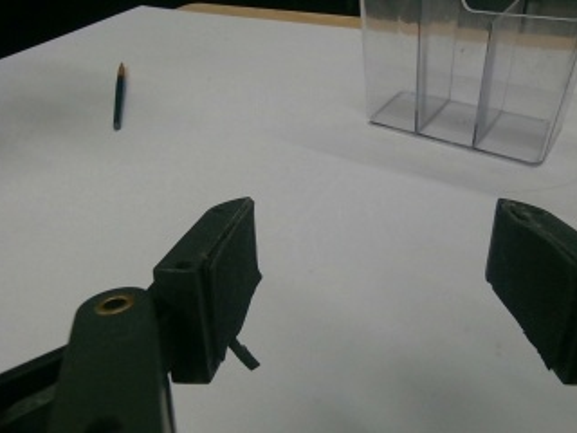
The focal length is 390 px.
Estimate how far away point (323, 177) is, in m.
0.253
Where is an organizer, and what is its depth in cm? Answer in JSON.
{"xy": [473, 60], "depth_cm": 21.9}
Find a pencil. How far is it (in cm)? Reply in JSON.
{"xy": [121, 71], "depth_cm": 41.5}
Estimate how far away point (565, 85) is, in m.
0.201
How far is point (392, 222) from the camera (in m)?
0.218
